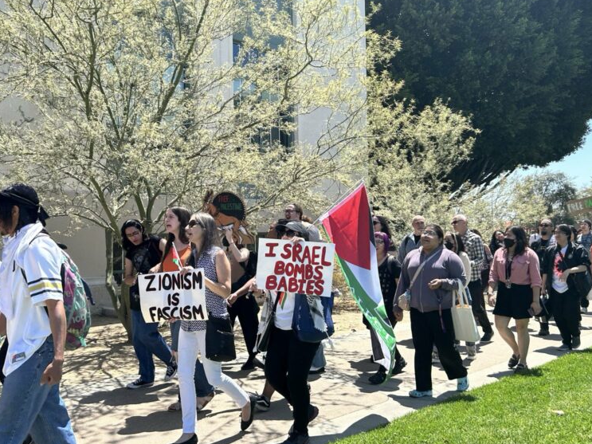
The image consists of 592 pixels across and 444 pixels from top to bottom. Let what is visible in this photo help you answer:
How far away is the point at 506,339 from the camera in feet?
25.5

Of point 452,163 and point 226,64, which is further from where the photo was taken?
point 452,163

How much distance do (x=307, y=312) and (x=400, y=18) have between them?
874 inches

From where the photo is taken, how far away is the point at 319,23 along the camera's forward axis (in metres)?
10.7

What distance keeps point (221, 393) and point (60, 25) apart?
203 inches

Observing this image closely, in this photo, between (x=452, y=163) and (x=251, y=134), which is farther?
(x=452, y=163)

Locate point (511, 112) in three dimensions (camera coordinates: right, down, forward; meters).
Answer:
(8.77, -4.46, 25.91)

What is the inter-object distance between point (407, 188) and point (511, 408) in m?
9.99

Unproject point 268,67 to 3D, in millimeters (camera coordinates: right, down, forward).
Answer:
(-465, -2572, 10406)

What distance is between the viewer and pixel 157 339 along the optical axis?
6.95 metres

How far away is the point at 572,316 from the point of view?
929 cm

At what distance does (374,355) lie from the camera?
8.10 metres

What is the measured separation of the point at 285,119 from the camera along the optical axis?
11519 mm

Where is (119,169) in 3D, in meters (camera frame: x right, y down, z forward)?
(-2.27, -0.68, 8.05)

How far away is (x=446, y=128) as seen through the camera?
13892mm

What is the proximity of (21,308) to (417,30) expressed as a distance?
24.0 meters

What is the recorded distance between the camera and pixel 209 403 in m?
6.46

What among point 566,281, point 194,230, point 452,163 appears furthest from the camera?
point 452,163

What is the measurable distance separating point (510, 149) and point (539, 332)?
1741cm

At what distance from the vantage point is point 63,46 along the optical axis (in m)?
8.18

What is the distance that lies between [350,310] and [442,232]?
27.0 ft

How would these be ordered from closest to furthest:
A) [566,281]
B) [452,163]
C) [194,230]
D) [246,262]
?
[194,230] < [246,262] < [566,281] < [452,163]

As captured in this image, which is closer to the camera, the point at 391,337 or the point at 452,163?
the point at 391,337
